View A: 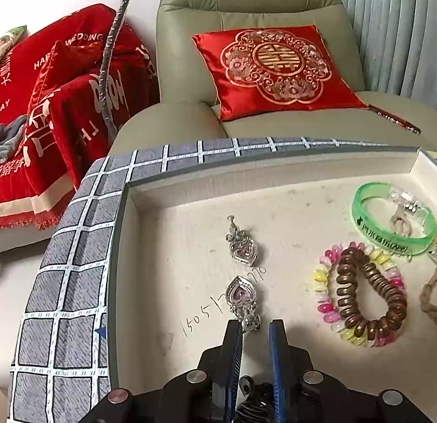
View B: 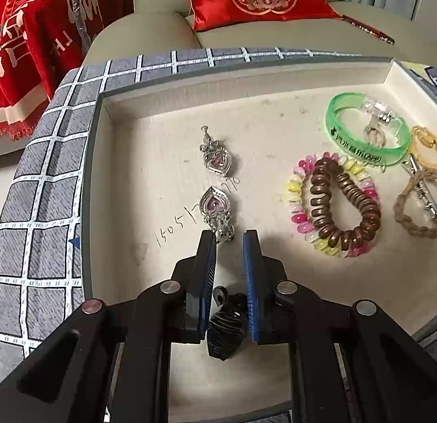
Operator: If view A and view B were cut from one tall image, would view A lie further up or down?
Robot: Up.
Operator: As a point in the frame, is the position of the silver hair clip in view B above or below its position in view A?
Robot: Above.
